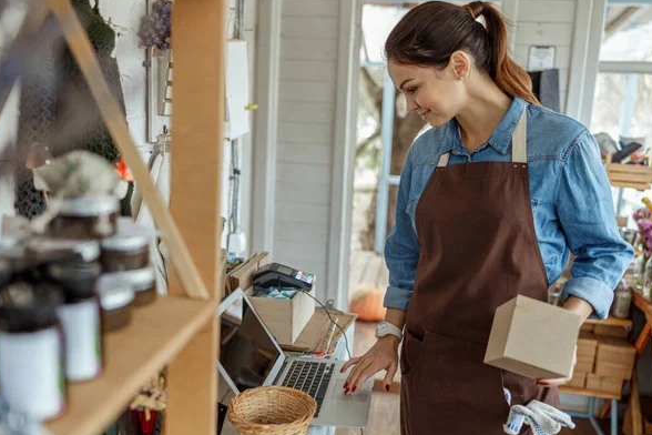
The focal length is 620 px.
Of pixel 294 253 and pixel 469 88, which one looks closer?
pixel 469 88

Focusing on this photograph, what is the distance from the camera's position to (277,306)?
1962 mm

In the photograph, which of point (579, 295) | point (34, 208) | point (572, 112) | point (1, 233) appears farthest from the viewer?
point (572, 112)

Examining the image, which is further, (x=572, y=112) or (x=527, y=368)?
(x=572, y=112)

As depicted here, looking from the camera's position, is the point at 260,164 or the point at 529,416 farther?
the point at 260,164

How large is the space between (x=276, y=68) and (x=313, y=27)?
0.91 feet

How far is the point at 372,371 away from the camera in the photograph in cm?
153

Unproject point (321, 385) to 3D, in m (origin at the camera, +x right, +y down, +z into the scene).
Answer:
(-0.01, 0.46, 1.71)

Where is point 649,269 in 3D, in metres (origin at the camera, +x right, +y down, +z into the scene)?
(1.47, 0.23, 2.85)

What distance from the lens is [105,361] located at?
1.91 feet

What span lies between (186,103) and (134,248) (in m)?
0.20

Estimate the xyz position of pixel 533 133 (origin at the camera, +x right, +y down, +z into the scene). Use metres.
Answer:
(0.47, -0.19, 1.40)

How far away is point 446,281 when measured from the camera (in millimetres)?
1453

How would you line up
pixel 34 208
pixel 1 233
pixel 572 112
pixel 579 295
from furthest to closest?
pixel 572 112
pixel 579 295
pixel 34 208
pixel 1 233

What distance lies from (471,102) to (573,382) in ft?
7.06

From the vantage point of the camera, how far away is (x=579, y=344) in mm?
3047

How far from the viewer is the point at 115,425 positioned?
1137 mm

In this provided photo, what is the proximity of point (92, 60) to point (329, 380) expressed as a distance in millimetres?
1278

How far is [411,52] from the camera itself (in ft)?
4.53

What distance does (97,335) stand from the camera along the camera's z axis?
569mm

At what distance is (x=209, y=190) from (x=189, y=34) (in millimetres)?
194

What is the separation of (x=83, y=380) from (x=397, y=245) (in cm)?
120

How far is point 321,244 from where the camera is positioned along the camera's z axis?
11.1 feet
